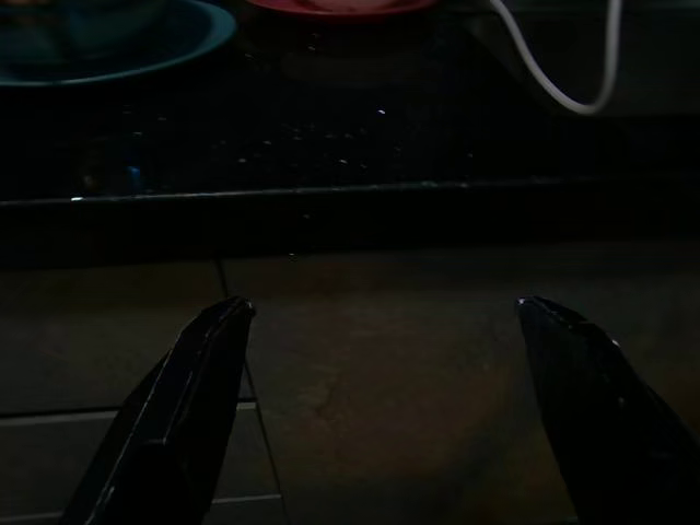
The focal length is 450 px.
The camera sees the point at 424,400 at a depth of 0.444m.
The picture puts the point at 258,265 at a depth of 0.294m.
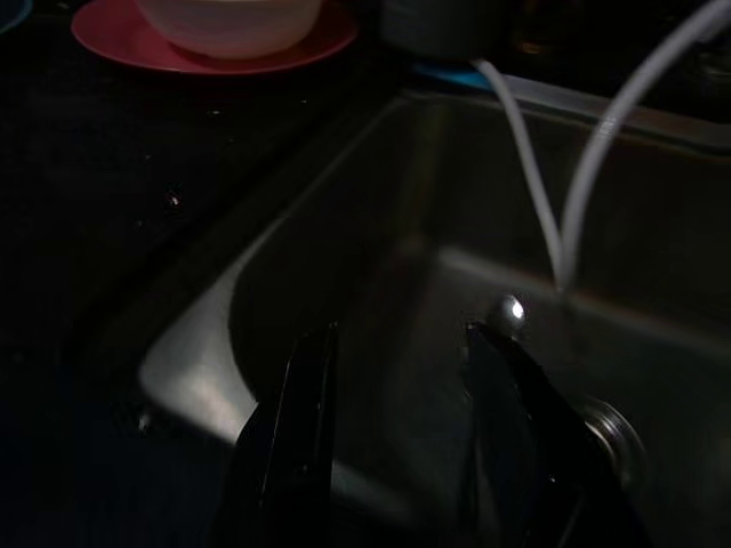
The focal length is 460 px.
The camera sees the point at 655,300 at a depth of 0.478m.
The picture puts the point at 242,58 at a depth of 0.340m.
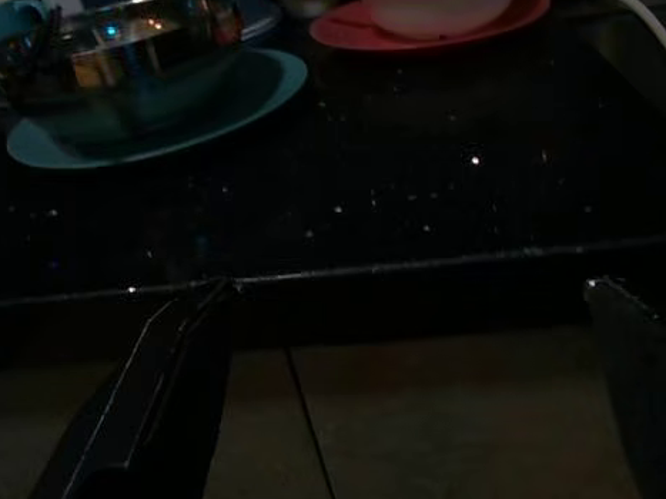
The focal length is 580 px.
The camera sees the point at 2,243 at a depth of 0.333m.
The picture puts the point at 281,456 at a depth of 0.377m.
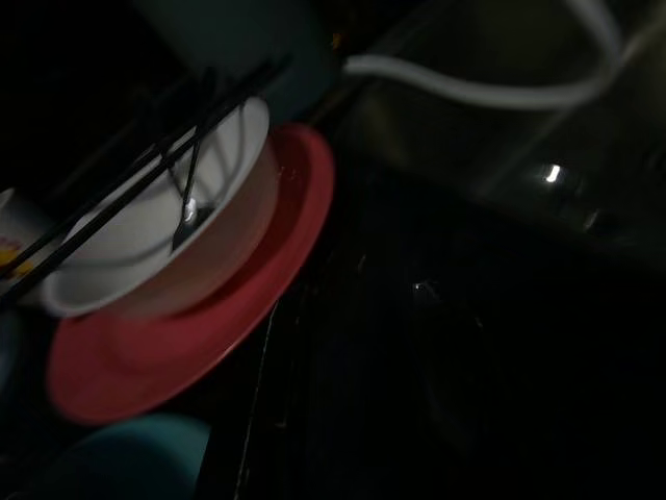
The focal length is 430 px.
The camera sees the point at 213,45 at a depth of 0.303m.
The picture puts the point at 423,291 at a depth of 0.096m.
